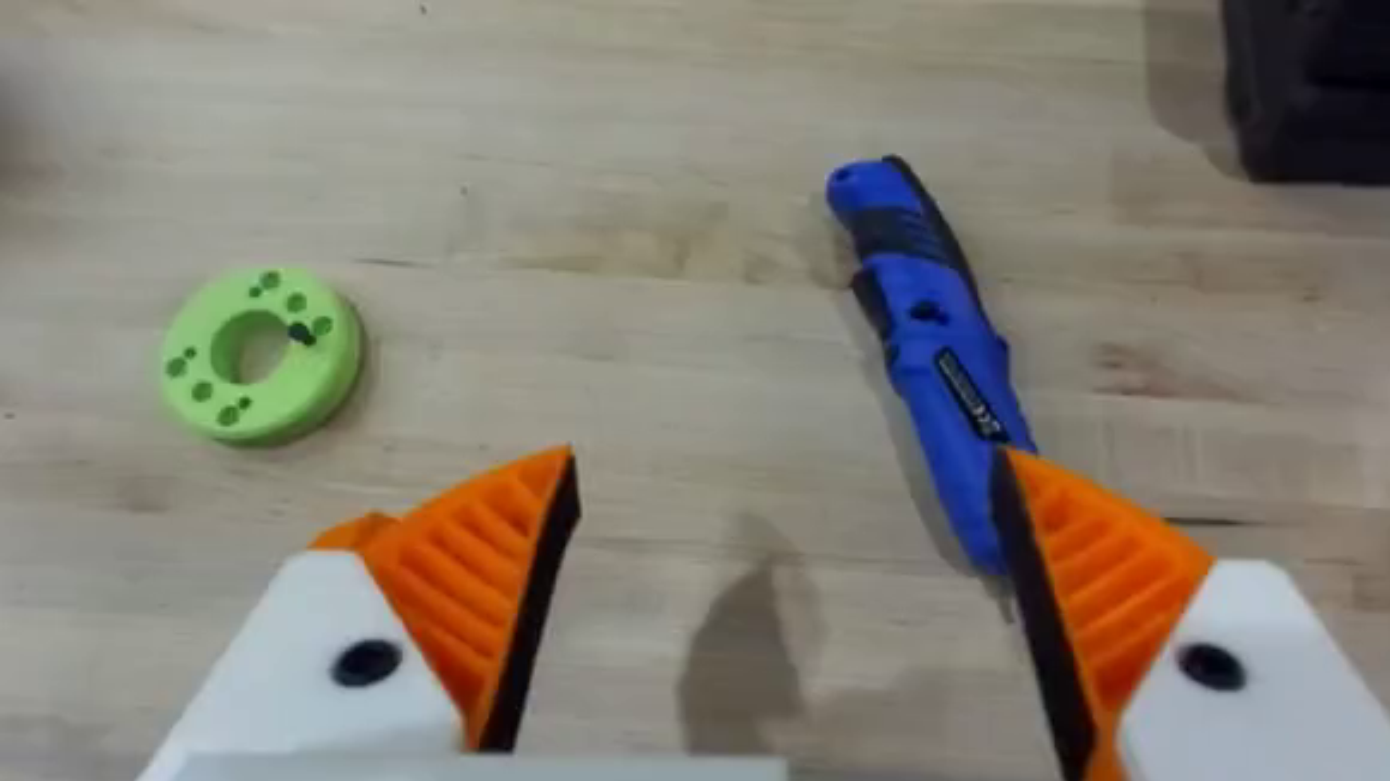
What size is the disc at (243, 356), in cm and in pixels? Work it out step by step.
Actual size ≈ 9.3 cm
Edge pixels: (159, 356), (365, 356)
Size in the image = 365 - 159 = 206 px
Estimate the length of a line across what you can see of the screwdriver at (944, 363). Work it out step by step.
Actual size ≈ 5.2 cm
Edge pixels: (893, 385), (1002, 340)
Size in the image = √((1002 - 893)² + (385 - 340)²) = 118 px
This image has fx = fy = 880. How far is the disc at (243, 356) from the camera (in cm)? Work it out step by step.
Depth = focal length × actual size / size in the image = 880 × 9.3 / 206 = 39.7 cm
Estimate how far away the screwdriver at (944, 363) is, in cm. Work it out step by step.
Depth = focal length × actual size / size in the image = 880 × 5.2 / 118 = 38.8 cm
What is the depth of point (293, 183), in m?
0.465
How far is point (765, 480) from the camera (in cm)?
40.7
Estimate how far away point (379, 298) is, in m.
0.442
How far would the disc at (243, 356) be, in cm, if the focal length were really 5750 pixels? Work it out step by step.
Depth = focal length × actual size / size in the image = 5750 × 9.3 / 206 = 259.6 cm
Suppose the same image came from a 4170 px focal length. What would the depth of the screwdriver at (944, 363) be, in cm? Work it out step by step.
Depth = focal length × actual size / size in the image = 4170 × 5.2 / 118 = 183.8 cm
